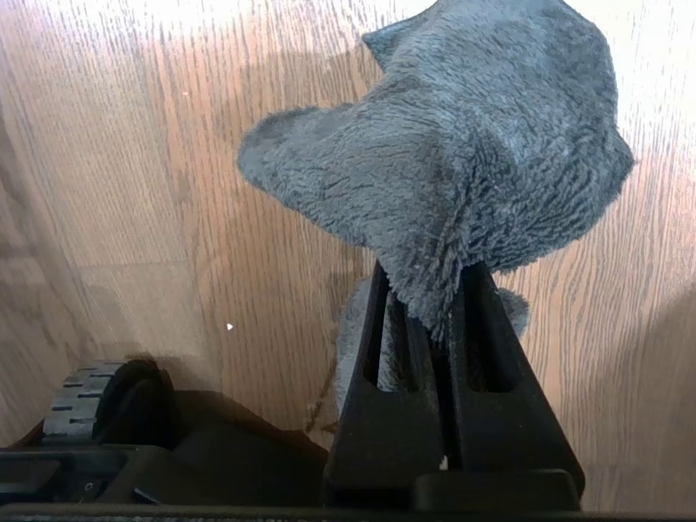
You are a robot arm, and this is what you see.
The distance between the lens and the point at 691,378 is 52.3 centimeters.
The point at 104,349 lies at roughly 59.1 centimeters from the camera.
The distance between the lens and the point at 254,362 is 57.3 centimeters.
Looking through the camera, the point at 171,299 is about 55.4 centimeters away.
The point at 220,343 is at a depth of 56.8 centimeters.
